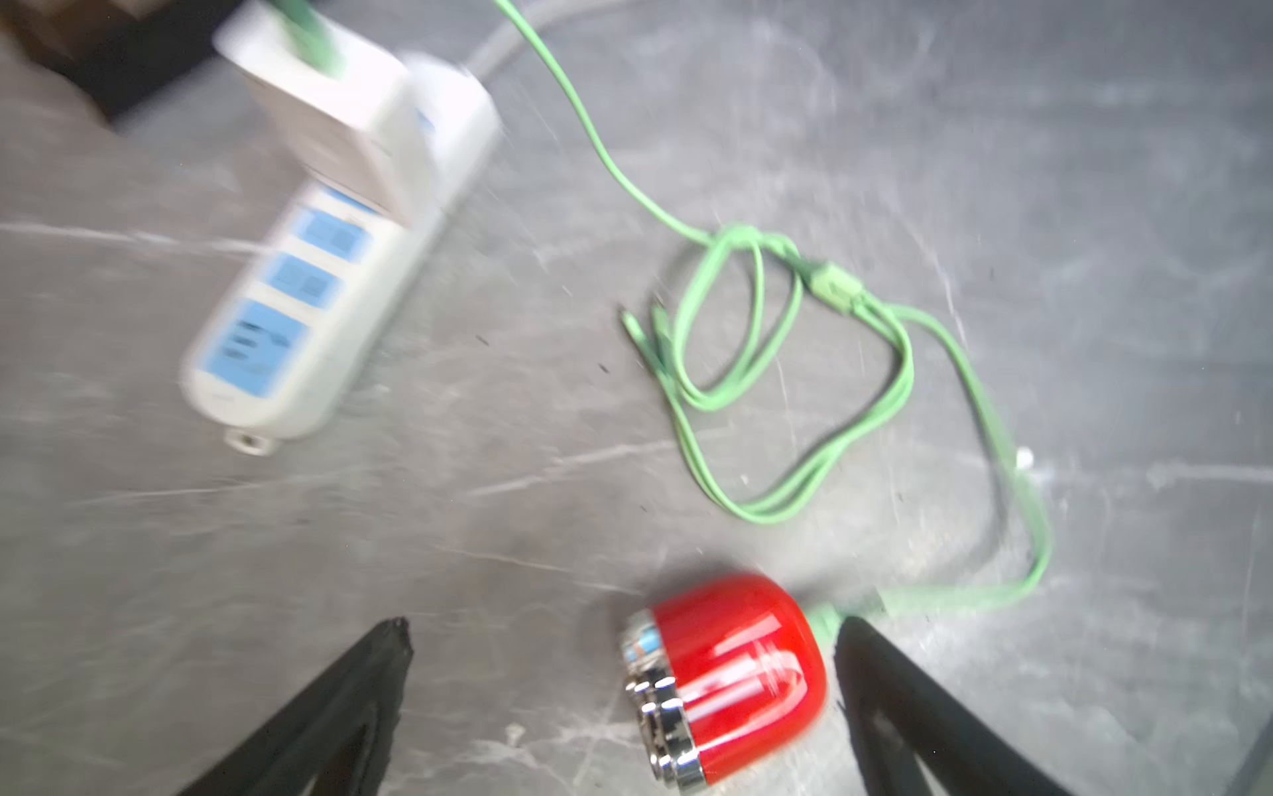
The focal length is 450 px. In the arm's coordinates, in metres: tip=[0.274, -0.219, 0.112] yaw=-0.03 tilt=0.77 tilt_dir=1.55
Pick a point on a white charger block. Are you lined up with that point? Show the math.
White charger block: at (331, 103)
Spot straight below the gripper: (625, 590)
Gap right in the image ~ -0.102 m
Gap up in the image ~ 0.156 m
Image right, in the arm's axes = (cos(yaw), sin(yaw)) = (cos(-0.03), sin(-0.03)) = (1.000, -0.030)
Image up, in the arm's axes = (-sin(yaw), cos(yaw)) = (0.030, 1.000)
Move = gap right * image right + gap up * image up = -0.102 * (1.000, -0.030) + 0.156 * (0.030, 1.000) = (-0.097, 0.159) m
New position = tip + move = (0.274, -0.219) + (-0.097, 0.159) = (0.177, -0.060) m
Length of the move = sqrt((-0.097)**2 + 0.159**2) = 0.186 m
Lined up (within 0.02 m)? 0.186 >= 0.02, so no
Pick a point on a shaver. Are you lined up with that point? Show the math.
Shaver: at (730, 672)
Spot straight below the gripper: (625, 590)
Gap right in the image ~ 0.036 m
Gap up in the image ~ -0.020 m
Image right, in the arm's axes = (cos(yaw), sin(yaw)) = (cos(-0.03), sin(-0.03)) = (1.000, -0.030)
Image up, in the arm's axes = (-sin(yaw), cos(yaw)) = (0.030, 1.000)
Move = gap right * image right + gap up * image up = 0.036 * (1.000, -0.030) + (-0.020) * (0.030, 1.000) = (0.035, -0.021) m
New position = tip + move = (0.274, -0.219) + (0.035, -0.021) = (0.309, -0.240) m
Length of the move = sqrt(0.035**2 + (-0.021)**2) = 0.041 m
Lined up (within 0.02 m)? 0.041 >= 0.02, so no
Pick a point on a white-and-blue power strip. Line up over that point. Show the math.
White-and-blue power strip: at (296, 296)
Spot straight below the gripper: (625, 590)
Gap right in the image ~ -0.145 m
Gap up in the image ~ 0.116 m
Image right, in the arm's axes = (cos(yaw), sin(yaw)) = (cos(-0.03), sin(-0.03)) = (1.000, -0.030)
Image up, in the arm's axes = (-sin(yaw), cos(yaw)) = (0.030, 1.000)
Move = gap right * image right + gap up * image up = -0.145 * (1.000, -0.030) + 0.116 * (0.030, 1.000) = (-0.142, 0.120) m
New position = tip + move = (0.274, -0.219) + (-0.142, 0.120) = (0.132, -0.099) m
Length of the move = sqrt((-0.142)**2 + 0.120**2) = 0.186 m
Lined up to begin with (within 0.02 m)? 0.186 >= 0.02, so no
